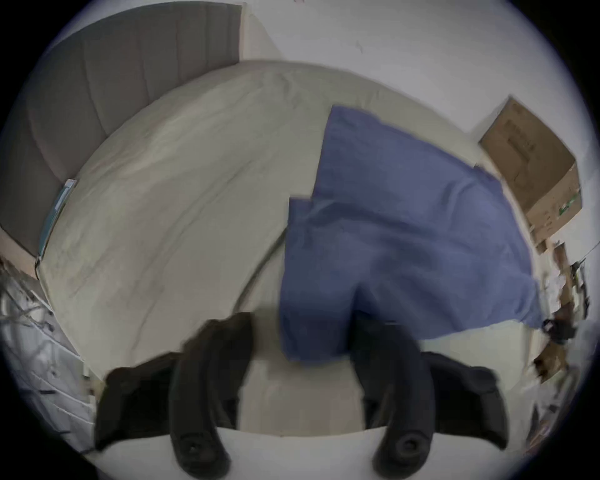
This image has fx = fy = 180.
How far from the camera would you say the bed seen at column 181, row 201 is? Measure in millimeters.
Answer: 127 mm
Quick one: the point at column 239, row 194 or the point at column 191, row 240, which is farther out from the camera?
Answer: the point at column 239, row 194
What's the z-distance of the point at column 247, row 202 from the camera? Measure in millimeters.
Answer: 136 mm
